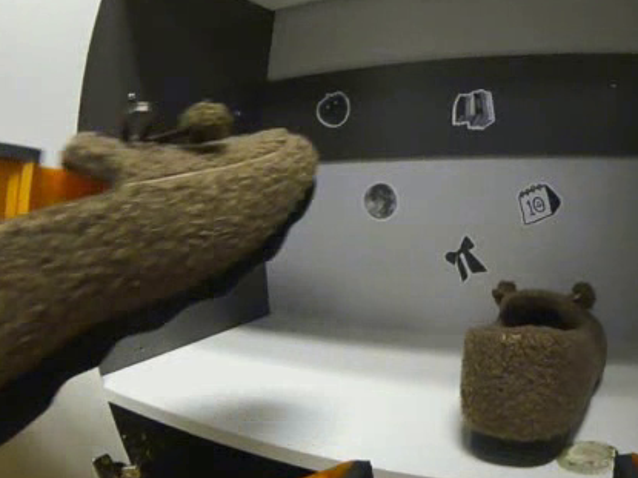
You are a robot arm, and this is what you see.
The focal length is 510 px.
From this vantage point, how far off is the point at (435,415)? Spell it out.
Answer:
twelve inches
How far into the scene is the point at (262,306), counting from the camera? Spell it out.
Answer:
twenty-four inches
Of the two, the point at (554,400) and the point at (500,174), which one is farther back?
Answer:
the point at (500,174)
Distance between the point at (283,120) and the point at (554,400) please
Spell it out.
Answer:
nineteen inches
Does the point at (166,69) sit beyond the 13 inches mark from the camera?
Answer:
yes
